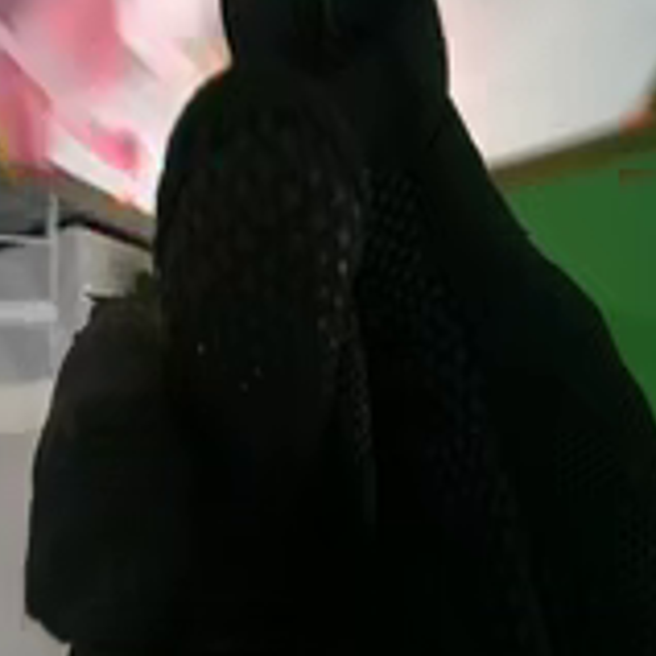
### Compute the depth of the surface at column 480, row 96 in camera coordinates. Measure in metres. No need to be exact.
0.25 m

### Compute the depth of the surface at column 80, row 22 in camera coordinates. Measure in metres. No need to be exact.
0.15 m

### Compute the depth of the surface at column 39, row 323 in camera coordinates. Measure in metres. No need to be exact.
2.53 m

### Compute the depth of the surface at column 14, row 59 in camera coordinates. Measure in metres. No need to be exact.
0.15 m

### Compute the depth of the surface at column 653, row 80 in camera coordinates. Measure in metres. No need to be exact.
0.26 m

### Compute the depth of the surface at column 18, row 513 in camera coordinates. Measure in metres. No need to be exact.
2.67 m

